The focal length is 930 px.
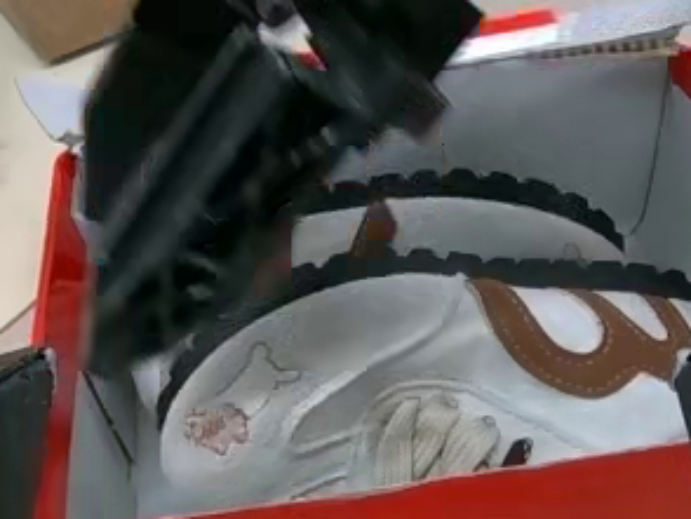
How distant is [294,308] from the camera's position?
22.9 cm

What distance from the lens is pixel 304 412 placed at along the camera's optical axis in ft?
0.716

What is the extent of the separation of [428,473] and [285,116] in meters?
0.093

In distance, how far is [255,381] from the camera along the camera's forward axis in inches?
8.80

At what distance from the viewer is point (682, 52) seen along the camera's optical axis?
282mm

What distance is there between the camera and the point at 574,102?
29.5 cm

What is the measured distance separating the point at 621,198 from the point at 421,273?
111mm

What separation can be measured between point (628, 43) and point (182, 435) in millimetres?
174

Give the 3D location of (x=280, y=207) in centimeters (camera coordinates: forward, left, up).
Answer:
(18.6, 1.3, 1.0)

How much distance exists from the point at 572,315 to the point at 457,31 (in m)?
0.087

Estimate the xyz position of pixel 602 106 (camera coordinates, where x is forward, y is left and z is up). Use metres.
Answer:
(0.295, -0.079, 0.047)

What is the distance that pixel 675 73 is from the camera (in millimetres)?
286

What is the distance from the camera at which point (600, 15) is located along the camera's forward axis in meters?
0.292

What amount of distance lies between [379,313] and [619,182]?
0.124 meters

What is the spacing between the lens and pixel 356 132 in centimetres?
17.1

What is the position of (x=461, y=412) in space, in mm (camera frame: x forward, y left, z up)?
(217, -27, -36)

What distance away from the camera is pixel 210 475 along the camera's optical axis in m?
0.218
